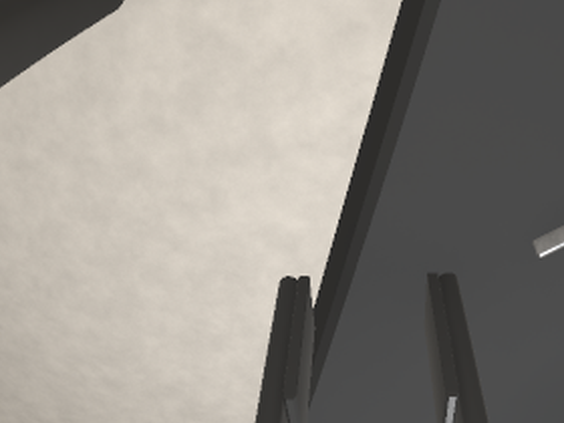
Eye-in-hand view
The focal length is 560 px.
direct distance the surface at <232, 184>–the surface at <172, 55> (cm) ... 23.8
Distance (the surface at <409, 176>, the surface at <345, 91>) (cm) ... 75.2
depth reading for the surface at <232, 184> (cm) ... 93.6
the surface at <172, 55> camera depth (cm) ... 82.2
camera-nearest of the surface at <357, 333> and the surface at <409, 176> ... surface at <409, 176>
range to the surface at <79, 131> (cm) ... 91.6
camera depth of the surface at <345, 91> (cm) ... 82.3
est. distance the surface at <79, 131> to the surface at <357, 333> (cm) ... 89.3
